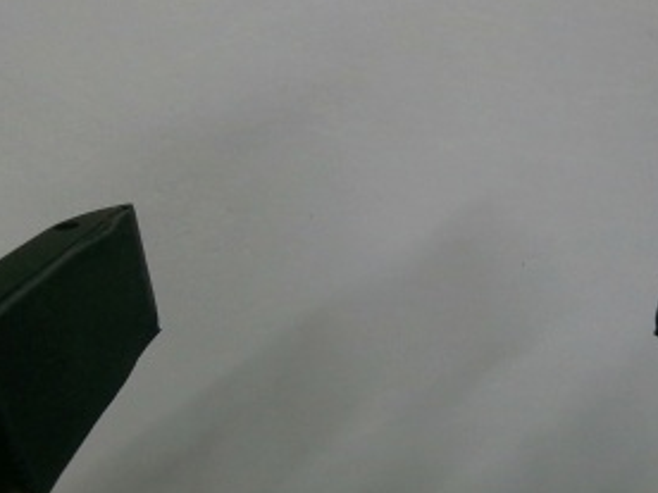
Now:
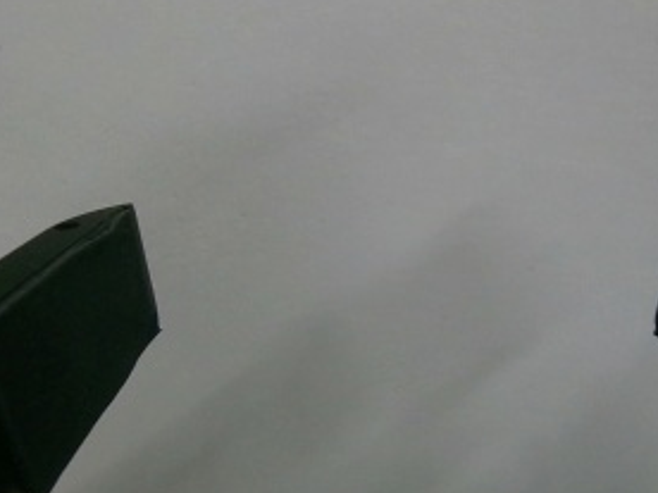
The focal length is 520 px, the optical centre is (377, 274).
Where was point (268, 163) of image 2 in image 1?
[259, 157]
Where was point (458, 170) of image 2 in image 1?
[452, 165]
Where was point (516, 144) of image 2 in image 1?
[510, 139]
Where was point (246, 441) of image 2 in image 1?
[237, 441]
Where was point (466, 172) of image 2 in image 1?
[459, 168]
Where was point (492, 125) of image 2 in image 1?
[486, 120]
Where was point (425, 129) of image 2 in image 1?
[418, 124]
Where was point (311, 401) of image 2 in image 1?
[303, 400]
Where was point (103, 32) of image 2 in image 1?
[89, 23]
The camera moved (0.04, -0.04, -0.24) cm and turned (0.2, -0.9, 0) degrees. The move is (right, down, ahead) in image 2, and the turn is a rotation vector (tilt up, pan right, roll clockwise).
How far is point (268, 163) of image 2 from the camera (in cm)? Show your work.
In image 1: (259, 157)
Lens distortion: small
With the camera's turn undone = (259, 157) rotated by (-0.2, 0.9, 0) degrees = (268, 159)
Parallax in y = 159 − 163 = -4 px, too small to triangulate
Estimated depth ≈ 16.7 cm
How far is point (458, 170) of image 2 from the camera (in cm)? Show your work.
In image 1: (452, 165)
Lens distortion: small
With the camera's turn undone = (452, 165) rotated by (-0.2, 0.9, 0) degrees = (460, 167)
Parallax in y = 167 − 170 = -3 px, too small to triangulate
Estimated depth ≈ 17.4 cm
